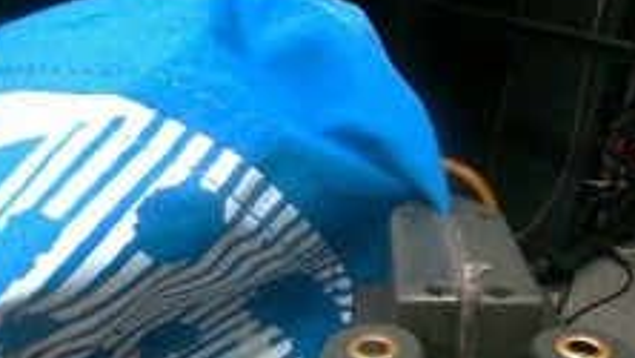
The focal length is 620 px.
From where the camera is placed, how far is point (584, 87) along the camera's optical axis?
143.3cm

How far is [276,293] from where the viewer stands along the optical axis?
12.3cm

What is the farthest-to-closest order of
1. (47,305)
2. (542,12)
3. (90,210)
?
(542,12), (90,210), (47,305)

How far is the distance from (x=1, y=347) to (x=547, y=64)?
153.2 cm

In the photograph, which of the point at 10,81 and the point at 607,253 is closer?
the point at 10,81

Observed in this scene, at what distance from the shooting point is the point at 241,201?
0.101 m

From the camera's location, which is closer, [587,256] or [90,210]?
[90,210]

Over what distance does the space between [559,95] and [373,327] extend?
153.8cm

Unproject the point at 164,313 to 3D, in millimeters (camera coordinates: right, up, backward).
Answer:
(-26, -23, -109)

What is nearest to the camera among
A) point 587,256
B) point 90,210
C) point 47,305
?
point 47,305

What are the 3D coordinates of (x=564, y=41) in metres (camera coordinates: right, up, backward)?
(0.504, 0.279, -1.239)

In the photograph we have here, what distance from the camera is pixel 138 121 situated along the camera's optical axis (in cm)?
12.1

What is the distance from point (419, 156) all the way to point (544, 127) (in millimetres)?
1523

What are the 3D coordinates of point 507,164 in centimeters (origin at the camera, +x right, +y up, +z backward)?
(51.8, 3.9, -165.3)

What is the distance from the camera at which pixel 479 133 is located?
5.472ft

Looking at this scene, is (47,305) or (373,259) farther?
(373,259)

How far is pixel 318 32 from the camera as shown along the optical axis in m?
0.124

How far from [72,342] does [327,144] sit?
0.055 meters

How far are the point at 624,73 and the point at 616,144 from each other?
0.231 meters

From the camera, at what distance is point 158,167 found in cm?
11.9

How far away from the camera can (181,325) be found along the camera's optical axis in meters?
0.115

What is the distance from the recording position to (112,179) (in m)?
0.118

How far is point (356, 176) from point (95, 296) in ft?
0.173
